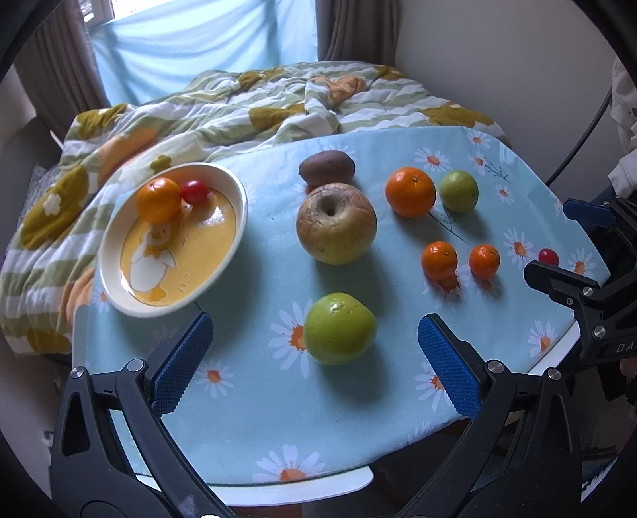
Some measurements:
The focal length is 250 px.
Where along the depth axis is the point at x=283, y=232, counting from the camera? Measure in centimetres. Somewhere near 26.0 centimetres.
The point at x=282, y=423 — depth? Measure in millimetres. Estimated at 160 millimetres.
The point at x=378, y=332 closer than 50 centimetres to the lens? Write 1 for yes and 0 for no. 1
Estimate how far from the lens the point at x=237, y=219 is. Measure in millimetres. The point at x=237, y=219 sits about 253 millimetres away.
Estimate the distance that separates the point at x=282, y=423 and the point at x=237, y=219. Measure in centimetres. About 20.4 centimetres, straight-line.
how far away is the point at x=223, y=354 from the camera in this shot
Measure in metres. That's 0.193 metres.
